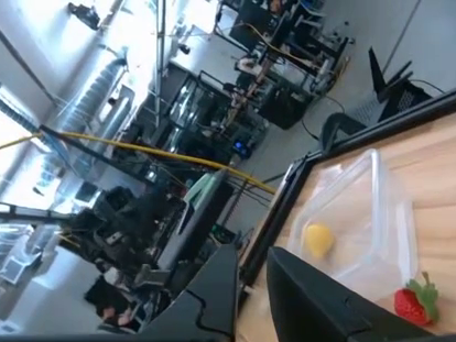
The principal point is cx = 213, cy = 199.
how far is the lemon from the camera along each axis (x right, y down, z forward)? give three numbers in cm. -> (15.7, 5.3, 51.6)
